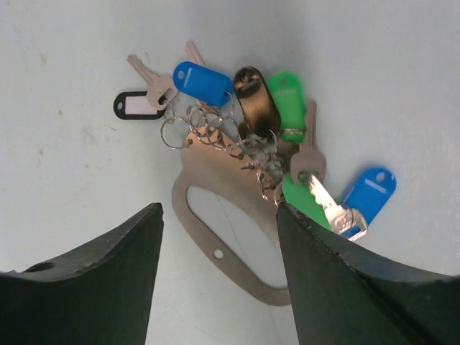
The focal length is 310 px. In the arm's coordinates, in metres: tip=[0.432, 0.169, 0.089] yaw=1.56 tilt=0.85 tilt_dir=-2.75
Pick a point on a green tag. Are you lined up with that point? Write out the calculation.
Green tag: pixel (284, 84)
Spot straight below the gripper: (262, 187)
Error right in the picture ≈ 0.015 m
Error up in the picture ≈ 0.068 m
Picture right, in the arm's axes = (cos(yaw), sin(yaw)) = (cos(1.56), sin(1.56)) = (0.011, 1.000)
Picture up, in the arm's axes = (-sin(yaw), cos(yaw)) = (-1.000, 0.011)
Move = error right × picture right + error up × picture up = 0.015 × (0.011, 1.000) + 0.068 × (-1.000, 0.011) = (-0.068, 0.016) m
Goal = tip + move = (0.432, 0.169) + (-0.068, 0.016) = (0.364, 0.185) m
Distance to move = √((-0.068)² + 0.016²) = 0.070 m
Lined up (within 0.02 m)? 0.070 ≥ 0.02, so no
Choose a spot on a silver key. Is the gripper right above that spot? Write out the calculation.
Silver key: pixel (160, 83)
Spot straight below the gripper: (262, 187)
Error right in the picture ≈ -0.081 m
Error up in the picture ≈ 0.076 m
Picture right, in the arm's axes = (cos(yaw), sin(yaw)) = (cos(1.56), sin(1.56)) = (0.011, 1.000)
Picture up, in the arm's axes = (-sin(yaw), cos(yaw)) = (-1.000, 0.011)
Move = error right × picture right + error up × picture up = -0.081 × (0.011, 1.000) + 0.076 × (-1.000, 0.011) = (-0.077, -0.080) m
Goal = tip + move = (0.432, 0.169) + (-0.077, -0.080) = (0.355, 0.089) m
Distance to move = √((-0.077)² + (-0.080)²) = 0.111 m
Lined up (within 0.02 m)? 0.111 ≥ 0.02, so no
